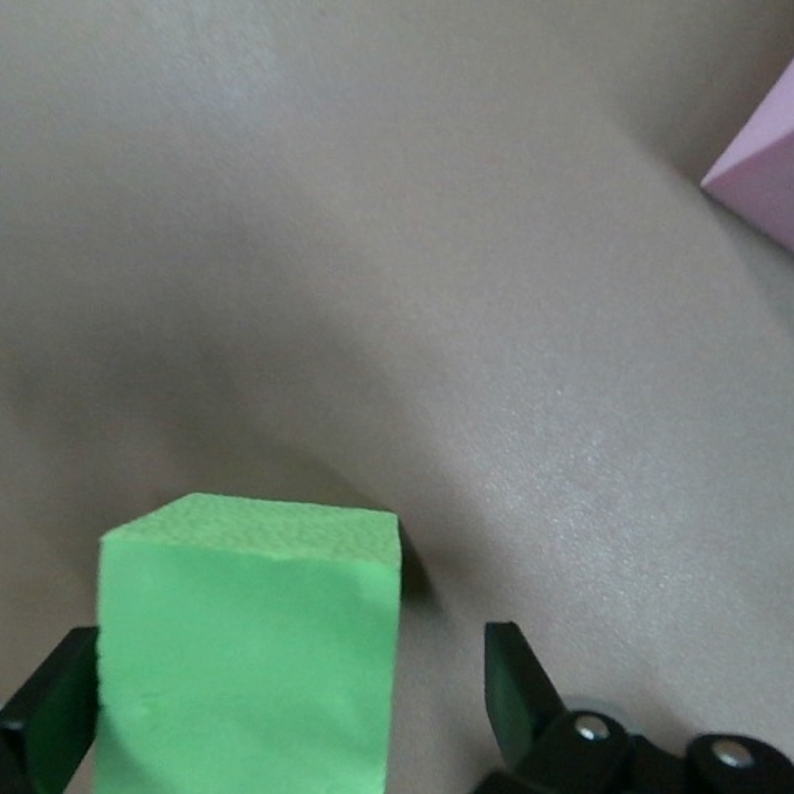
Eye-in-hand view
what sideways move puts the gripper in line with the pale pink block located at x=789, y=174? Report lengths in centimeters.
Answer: 11.5 cm right
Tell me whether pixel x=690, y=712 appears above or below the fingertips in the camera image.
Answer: below
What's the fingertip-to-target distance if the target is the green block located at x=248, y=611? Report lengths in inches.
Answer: 1.8 in
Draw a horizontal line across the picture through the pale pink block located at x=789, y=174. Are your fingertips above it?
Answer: no
